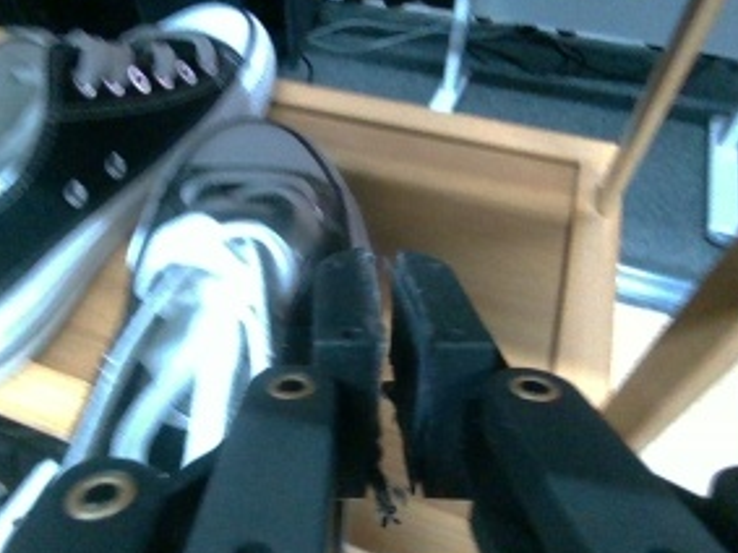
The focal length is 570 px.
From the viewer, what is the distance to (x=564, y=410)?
68 mm

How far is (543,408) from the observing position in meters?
0.069

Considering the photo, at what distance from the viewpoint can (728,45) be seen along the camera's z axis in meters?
1.460

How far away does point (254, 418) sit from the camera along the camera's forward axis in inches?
2.56

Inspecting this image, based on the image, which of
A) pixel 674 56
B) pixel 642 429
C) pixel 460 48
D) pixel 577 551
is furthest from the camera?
pixel 460 48

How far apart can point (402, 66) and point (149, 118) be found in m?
1.703

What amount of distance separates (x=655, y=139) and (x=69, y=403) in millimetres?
1700

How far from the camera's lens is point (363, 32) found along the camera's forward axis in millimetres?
1947

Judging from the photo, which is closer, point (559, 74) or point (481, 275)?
point (481, 275)

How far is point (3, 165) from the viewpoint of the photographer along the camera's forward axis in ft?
0.668

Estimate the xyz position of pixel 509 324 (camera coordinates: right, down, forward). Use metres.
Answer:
(0.054, 0.019, 0.227)

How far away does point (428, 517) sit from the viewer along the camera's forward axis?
174 millimetres

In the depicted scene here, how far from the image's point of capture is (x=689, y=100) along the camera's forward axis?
1716 millimetres

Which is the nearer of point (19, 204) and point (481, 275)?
point (19, 204)

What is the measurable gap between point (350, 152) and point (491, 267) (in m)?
0.099

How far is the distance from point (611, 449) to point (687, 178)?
5.377ft

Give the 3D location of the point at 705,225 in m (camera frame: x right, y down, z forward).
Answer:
(0.773, -0.118, 1.372)

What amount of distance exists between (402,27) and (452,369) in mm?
2092

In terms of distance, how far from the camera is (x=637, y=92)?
1.771 metres

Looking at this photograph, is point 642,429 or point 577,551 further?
point 642,429

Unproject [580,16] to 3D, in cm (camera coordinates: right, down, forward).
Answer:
(55.2, -68.5, 153.5)

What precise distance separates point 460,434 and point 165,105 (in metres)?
0.212

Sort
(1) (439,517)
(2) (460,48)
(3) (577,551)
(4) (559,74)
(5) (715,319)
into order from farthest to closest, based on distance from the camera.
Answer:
(4) (559,74)
(2) (460,48)
(1) (439,517)
(5) (715,319)
(3) (577,551)
